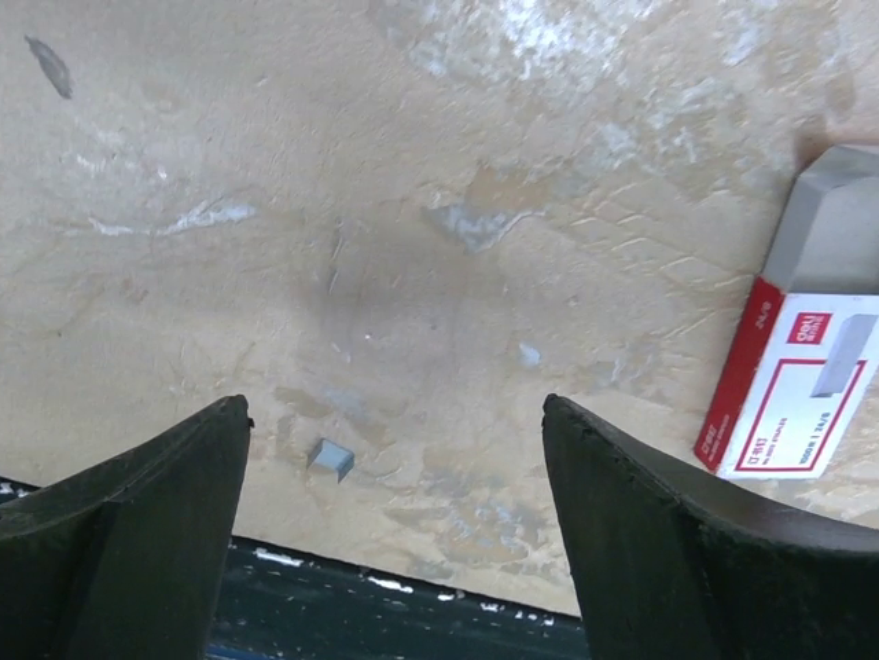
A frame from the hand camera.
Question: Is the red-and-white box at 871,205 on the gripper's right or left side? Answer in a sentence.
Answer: Horizontally, the red-and-white box at 871,205 is offset from the gripper to the right.

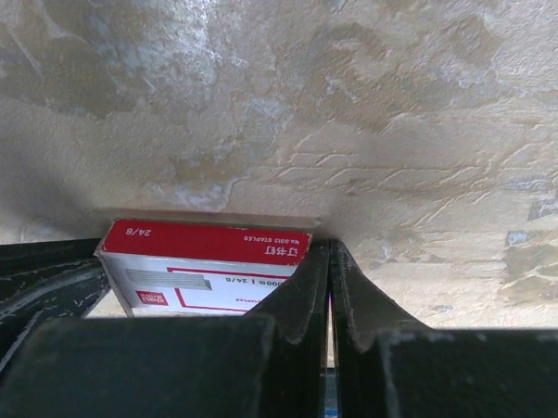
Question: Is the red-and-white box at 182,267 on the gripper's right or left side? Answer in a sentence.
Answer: Horizontally, the red-and-white box at 182,267 is offset from the gripper to the left.

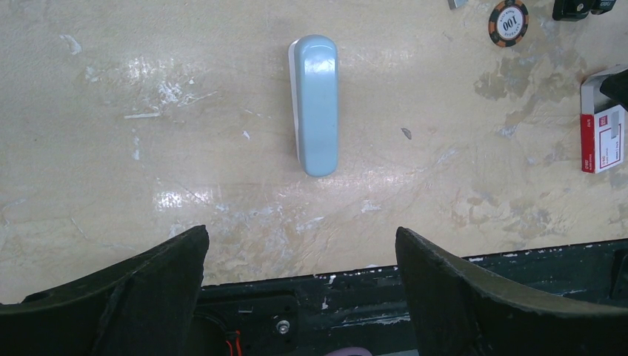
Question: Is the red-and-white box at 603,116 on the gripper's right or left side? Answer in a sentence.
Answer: Horizontally, the red-and-white box at 603,116 is offset from the gripper to the right.

